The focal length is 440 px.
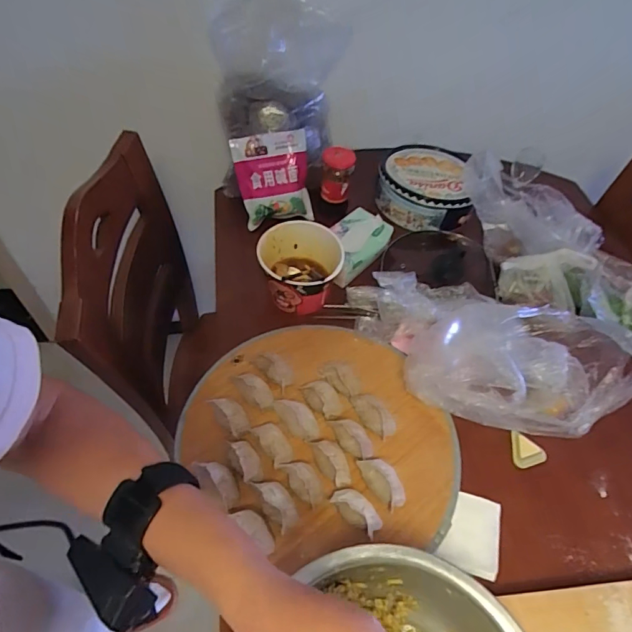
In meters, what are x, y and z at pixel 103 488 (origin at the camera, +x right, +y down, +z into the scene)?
(-0.164, 0.134, 0.341)

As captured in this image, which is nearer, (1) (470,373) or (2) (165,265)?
(1) (470,373)

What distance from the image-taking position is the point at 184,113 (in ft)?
2.638

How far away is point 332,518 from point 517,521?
25.6 cm

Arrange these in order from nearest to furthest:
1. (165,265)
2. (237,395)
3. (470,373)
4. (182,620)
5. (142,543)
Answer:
(142,543), (470,373), (237,395), (165,265), (182,620)

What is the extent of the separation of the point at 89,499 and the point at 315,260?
1.848 ft

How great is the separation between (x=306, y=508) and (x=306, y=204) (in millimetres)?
559

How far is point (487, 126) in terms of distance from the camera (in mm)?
1104

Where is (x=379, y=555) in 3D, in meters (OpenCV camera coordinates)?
(0.067, 0.252, 0.466)

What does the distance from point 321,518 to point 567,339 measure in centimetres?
47.1

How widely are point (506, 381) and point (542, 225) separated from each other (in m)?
0.421

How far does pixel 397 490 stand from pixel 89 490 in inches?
15.37

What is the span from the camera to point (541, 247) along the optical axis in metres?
0.863

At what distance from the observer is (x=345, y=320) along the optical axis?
30.30 inches

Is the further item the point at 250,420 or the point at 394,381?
the point at 394,381

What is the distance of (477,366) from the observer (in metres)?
0.608

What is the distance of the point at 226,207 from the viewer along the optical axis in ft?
3.018

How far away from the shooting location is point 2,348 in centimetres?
29.0

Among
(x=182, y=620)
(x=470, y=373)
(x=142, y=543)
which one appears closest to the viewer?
(x=142, y=543)

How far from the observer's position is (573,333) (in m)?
0.694

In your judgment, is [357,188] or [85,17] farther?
[357,188]

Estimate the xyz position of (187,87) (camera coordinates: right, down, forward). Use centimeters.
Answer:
(-21.4, -38.0, 73.5)

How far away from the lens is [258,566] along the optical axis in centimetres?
28.2
